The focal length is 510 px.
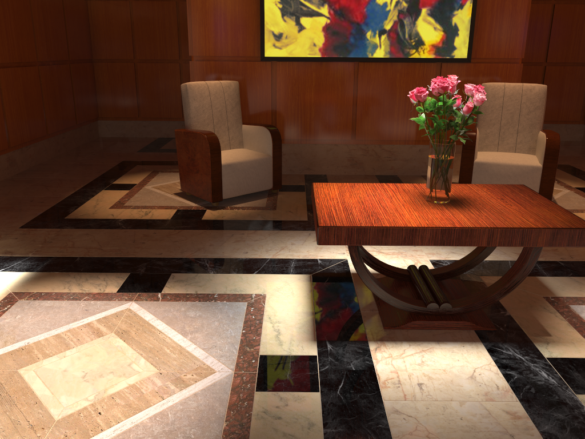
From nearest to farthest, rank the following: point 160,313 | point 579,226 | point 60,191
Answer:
point 579,226, point 160,313, point 60,191

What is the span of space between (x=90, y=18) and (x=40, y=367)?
598 cm

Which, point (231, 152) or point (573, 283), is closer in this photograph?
point (573, 283)

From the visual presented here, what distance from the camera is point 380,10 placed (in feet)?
15.4

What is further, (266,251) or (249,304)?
(266,251)

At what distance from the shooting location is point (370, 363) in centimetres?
208

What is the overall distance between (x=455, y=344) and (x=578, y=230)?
0.70 meters

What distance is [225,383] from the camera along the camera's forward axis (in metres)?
1.95

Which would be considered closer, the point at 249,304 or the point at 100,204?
the point at 249,304

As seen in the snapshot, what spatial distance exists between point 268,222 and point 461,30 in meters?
2.67

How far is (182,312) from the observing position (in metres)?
2.47

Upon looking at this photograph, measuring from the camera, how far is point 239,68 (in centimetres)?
490

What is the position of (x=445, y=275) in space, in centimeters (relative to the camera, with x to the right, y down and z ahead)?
(82, 41, 270)

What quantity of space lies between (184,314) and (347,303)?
81cm

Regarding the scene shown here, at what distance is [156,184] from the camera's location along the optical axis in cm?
478

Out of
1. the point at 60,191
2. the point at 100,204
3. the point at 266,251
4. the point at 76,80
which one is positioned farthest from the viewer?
the point at 76,80

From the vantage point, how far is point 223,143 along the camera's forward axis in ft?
14.7

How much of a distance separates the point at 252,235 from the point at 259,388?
1659 mm

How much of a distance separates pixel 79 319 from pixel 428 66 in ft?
12.7

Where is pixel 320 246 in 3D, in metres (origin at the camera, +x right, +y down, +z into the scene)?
(0.18, 0.31, 3.31)

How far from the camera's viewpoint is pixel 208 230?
142 inches

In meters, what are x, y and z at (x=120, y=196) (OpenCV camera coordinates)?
(-1.50, -0.03, 4.41)

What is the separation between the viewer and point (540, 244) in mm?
2112
